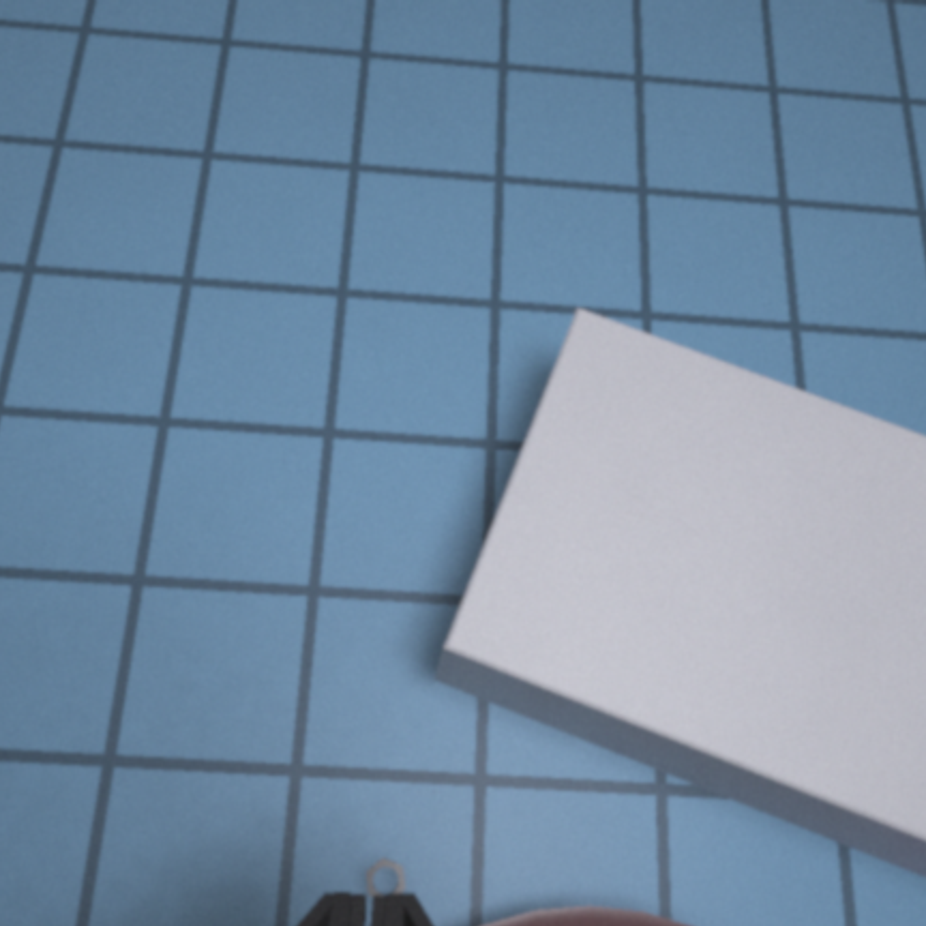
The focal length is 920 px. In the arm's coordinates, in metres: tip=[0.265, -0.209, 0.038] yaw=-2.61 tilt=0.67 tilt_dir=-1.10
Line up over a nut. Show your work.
Nut: pixel (380, 864)
Going straight down, the gripper lands at: (375, 875)
Offset right in the picture ≈ 0.001 m
Offset up in the picture ≈ 0.003 m
Picture right, in the arm's axes = (cos(yaw), sin(yaw)) = (cos(-2.61), sin(-2.61)) = (-0.862, -0.507)
Picture up, in the arm's axes = (-sin(yaw), cos(yaw)) = (0.507, -0.862)
Move = offset right · picture right + offset up · picture up = 0.001 · (-0.862, -0.507) + 0.003 · (0.507, -0.862) = (0.001, -0.003) m
Target = tip + move = (0.265, -0.209) + (0.001, -0.003) = (0.266, -0.212) m
Distance to move = √(0.001² + (-0.003)²) = 0.003 m
Lined up before the move (within 0.02 m)? 0.003 < 0.02, so yes
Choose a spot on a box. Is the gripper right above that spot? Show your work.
Box: pixel (817, 622)
Going straight down, the gripper lands at: (375, 875)
Offset right in the picture ≈ 0.105 m
Offset up in the picture ≈ 0.060 m
Picture right, in the arm's axes = (cos(yaw), sin(yaw)) = (cos(-2.61), sin(-2.61)) = (-0.862, -0.507)
Picture up, in the arm's axes = (-sin(yaw), cos(yaw)) = (0.507, -0.862)
Move = offset right · picture right + offset up · picture up = 0.105 · (-0.862, -0.507) + 0.060 · (0.507, -0.862) = (-0.060, -0.105) m
Target = tip + move = (0.265, -0.209) + (-0.060, -0.105) = (0.205, -0.314) m
Distance to move = √((-0.060)² + (-0.105)²) = 0.121 m
Lined up (within 0.02 m)? 0.121 ≥ 0.02, so no
